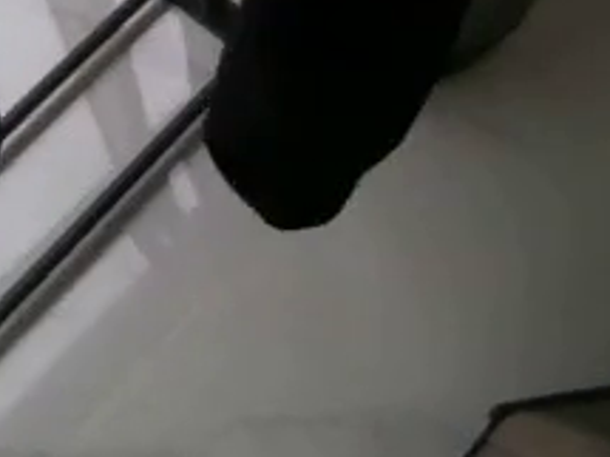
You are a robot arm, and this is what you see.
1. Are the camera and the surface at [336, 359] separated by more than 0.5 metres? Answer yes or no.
yes
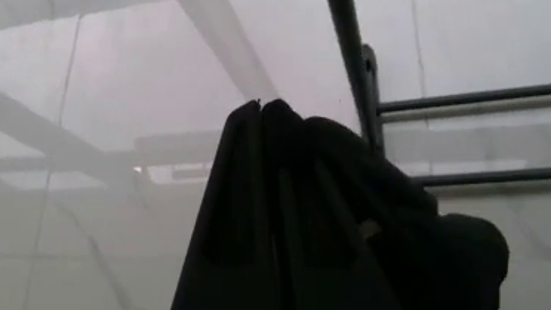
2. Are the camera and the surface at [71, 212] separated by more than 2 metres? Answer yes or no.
no
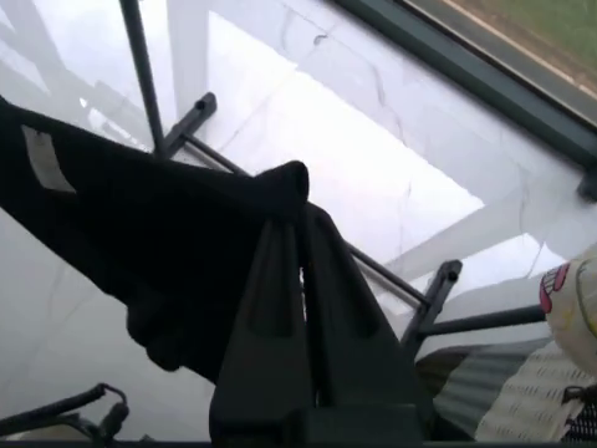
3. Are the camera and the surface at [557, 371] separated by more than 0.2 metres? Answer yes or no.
yes
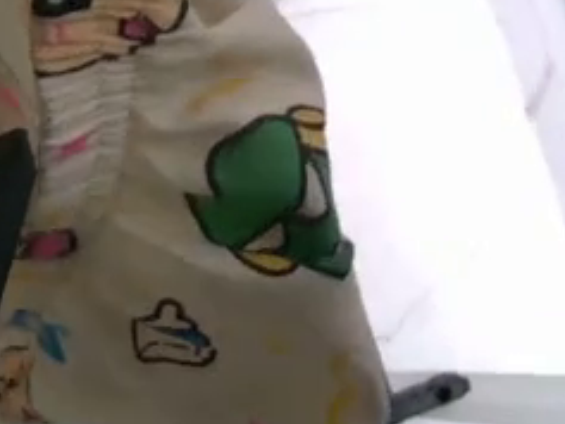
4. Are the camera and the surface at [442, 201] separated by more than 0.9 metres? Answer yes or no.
yes
